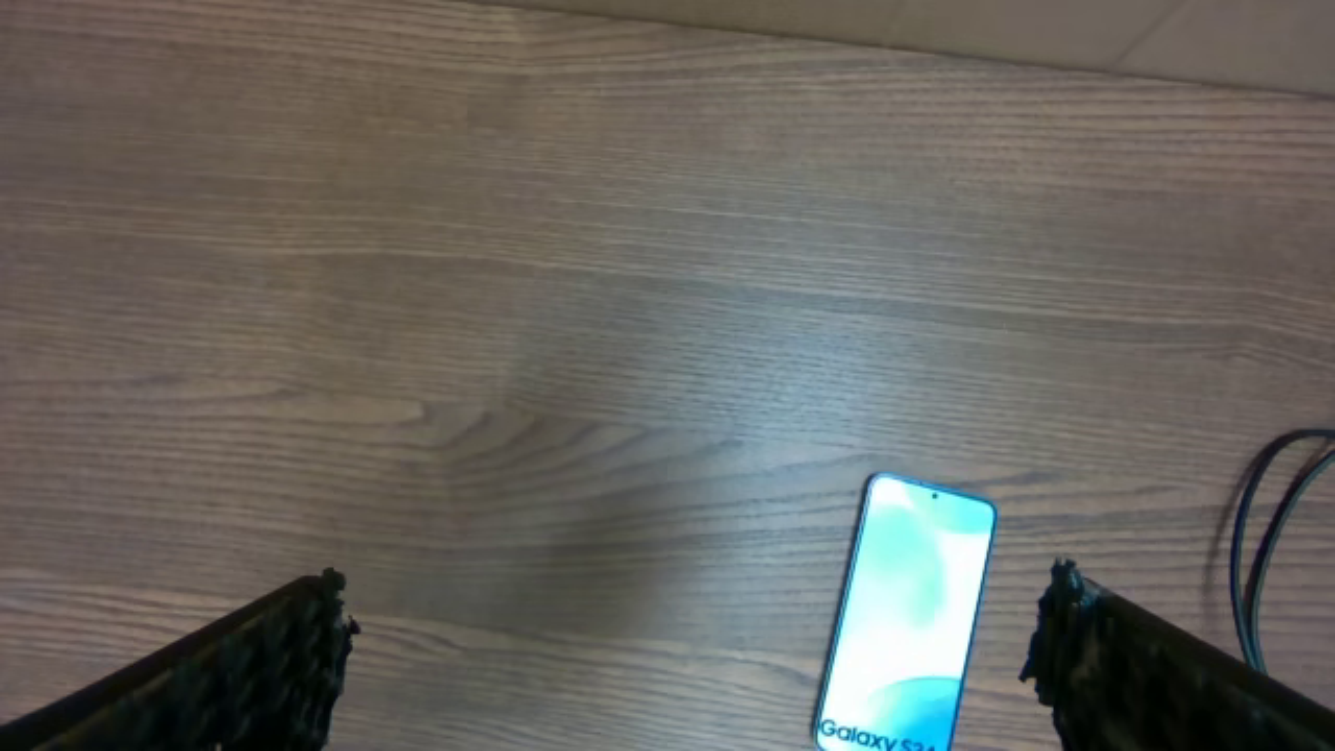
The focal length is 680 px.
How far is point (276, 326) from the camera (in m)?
0.401
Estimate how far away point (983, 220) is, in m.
0.414
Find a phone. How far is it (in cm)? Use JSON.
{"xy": [887, 708], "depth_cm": 37.4}
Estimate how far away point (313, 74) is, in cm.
42.0
